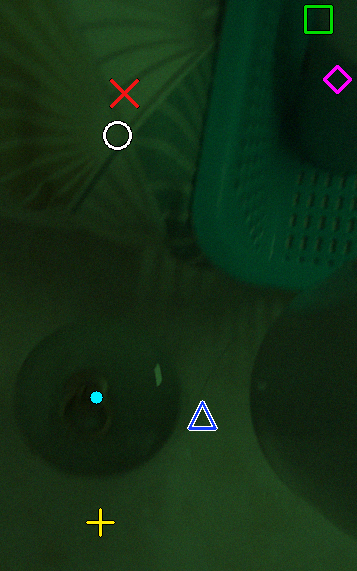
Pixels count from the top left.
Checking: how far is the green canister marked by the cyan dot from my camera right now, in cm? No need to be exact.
19
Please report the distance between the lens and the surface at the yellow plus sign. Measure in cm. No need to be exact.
25
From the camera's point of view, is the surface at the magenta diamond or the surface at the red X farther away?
surface at the magenta diamond
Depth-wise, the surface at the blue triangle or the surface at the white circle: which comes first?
surface at the white circle
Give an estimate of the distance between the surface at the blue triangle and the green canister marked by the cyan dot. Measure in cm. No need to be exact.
10
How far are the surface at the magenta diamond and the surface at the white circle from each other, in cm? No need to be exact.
13
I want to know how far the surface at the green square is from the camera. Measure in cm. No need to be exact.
25
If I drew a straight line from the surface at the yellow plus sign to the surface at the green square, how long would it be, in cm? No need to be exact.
31
